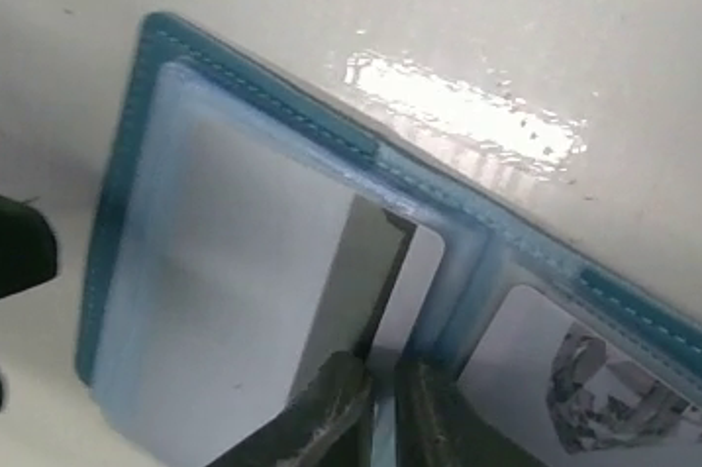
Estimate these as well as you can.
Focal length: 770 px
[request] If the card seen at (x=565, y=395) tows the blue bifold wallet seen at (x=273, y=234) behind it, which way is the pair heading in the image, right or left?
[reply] right
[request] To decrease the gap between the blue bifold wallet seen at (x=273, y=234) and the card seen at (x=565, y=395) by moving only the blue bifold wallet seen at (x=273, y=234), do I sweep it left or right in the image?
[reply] right
